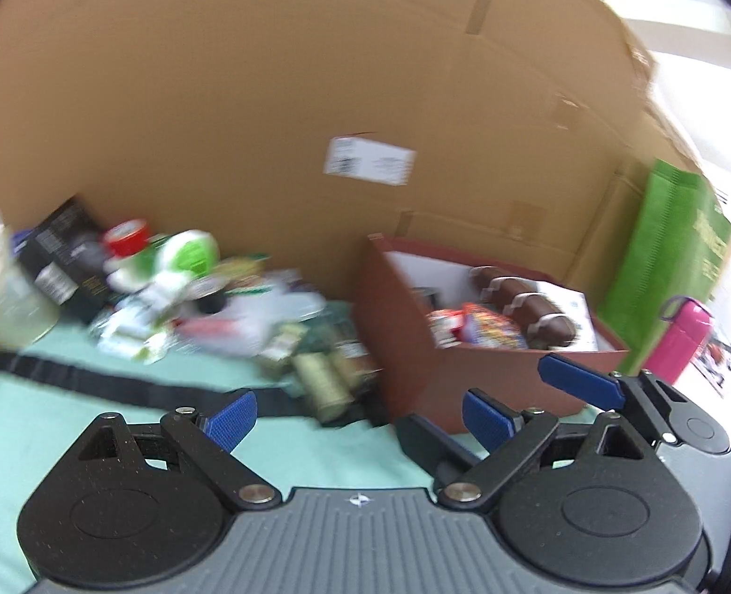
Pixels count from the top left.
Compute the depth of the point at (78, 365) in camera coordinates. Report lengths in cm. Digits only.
21.4
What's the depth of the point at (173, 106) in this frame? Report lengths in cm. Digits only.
25.6
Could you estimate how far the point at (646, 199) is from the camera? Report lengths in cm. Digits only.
40.5
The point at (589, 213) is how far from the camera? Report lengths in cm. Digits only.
45.5
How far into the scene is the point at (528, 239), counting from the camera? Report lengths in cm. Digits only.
45.0
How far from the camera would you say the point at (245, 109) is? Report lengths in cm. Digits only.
27.8
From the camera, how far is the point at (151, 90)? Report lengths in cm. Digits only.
24.0
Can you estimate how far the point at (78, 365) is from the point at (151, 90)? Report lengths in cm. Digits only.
25.5
